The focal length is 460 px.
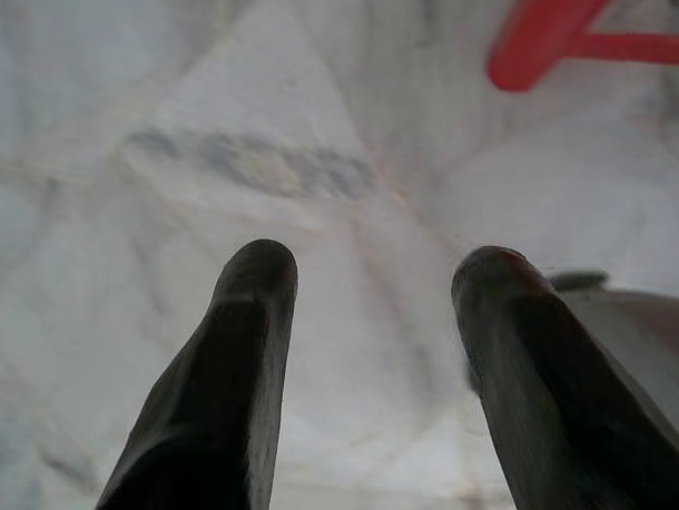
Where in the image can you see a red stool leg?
(545, 35)

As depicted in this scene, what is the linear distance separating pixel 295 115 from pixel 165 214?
10.05 inches

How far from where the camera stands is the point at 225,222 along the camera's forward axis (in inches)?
26.55

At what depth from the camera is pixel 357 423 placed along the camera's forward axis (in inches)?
25.46

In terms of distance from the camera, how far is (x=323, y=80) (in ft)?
2.17

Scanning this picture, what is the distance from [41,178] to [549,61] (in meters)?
0.84

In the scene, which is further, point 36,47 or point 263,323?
point 36,47

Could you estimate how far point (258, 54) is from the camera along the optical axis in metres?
0.69

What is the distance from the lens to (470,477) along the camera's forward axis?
62.6cm

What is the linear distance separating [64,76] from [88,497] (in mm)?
754

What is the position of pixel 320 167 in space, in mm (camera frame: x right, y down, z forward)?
(-29, -127, 654)

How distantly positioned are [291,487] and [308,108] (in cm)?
55.7

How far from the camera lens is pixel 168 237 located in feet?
2.30

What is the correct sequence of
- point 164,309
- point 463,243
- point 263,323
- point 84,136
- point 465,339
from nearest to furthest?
point 263,323 < point 465,339 < point 463,243 < point 164,309 < point 84,136

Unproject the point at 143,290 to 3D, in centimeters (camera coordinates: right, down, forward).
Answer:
(-31.6, 5.6, 72.2)

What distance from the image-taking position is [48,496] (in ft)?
2.62

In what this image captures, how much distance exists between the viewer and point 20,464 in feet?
2.65

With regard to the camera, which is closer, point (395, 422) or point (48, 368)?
point (395, 422)
